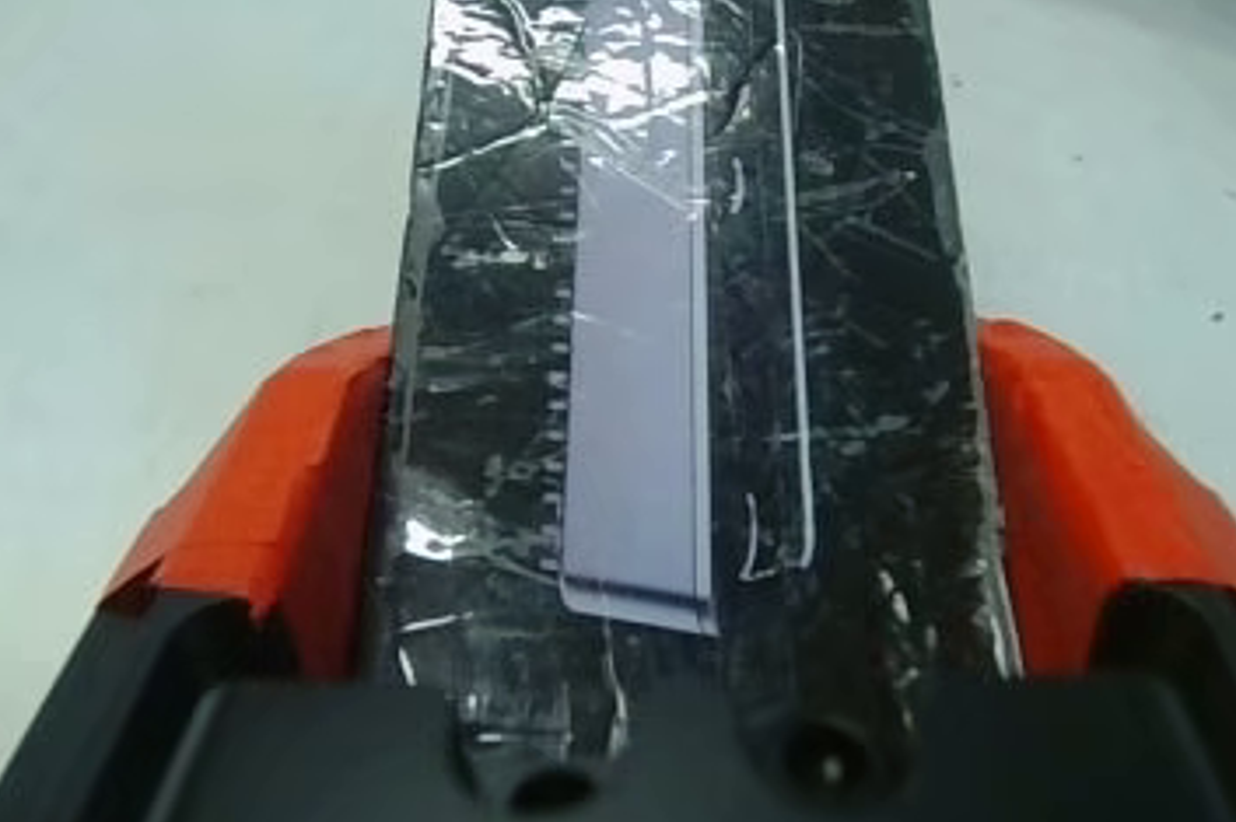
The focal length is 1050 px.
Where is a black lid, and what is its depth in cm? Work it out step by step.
Location: (688, 271)
Edges: (400, 285), (964, 285)
Apparent span = 964 - 400 = 564 px
Real span ~ 5.8 cm
Depth = focal length * real span / apparent span = 1050 * 5.8 / 564 = 10.8 cm
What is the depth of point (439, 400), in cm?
10.2
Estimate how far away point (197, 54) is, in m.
0.17
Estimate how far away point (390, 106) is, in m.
0.18
